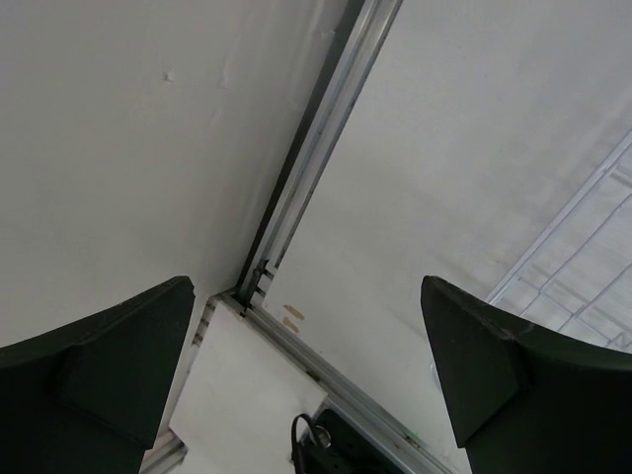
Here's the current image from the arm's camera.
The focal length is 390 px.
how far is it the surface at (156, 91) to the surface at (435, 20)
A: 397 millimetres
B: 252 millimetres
B: 252 millimetres
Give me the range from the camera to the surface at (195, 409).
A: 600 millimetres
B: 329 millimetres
A: 600 millimetres
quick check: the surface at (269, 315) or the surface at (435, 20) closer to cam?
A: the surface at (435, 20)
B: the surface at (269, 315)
A: the surface at (435, 20)
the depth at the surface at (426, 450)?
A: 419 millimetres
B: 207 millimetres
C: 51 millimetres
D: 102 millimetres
A: 419 millimetres
